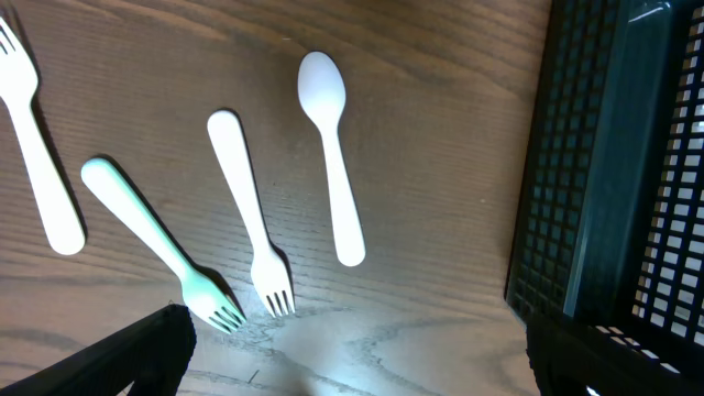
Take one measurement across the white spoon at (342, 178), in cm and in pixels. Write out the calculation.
True span ≈ 16.1 cm
Edge pixels: (311, 52), (362, 260)
Apparent span = √((362 − 311)² + (260 − 52)²) = 214 px
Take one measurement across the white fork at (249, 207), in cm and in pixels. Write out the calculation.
True span ≈ 16.1 cm
Edge pixels: (221, 110), (281, 314)
Apparent span = √((281 − 221)² + (314 − 110)²) = 213 px
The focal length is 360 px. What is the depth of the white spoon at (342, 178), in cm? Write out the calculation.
Distance = focal length × true span ÷ apparent span = 360 × 16.1 ÷ 214 = 27.1 cm
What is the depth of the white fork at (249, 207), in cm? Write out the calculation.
Distance = focal length × true span ÷ apparent span = 360 × 16.1 ÷ 213 = 27.2 cm
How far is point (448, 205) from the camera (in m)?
0.28
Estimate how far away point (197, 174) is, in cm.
26.0
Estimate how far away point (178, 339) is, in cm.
9.1
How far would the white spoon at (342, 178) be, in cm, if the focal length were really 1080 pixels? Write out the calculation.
Distance = focal length × true span ÷ apparent span = 1080 × 16.1 ÷ 214 = 81.3 cm
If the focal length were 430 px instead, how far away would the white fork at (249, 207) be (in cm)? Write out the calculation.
Distance = focal length × true span ÷ apparent span = 430 × 16.1 ÷ 213 = 32.5 cm
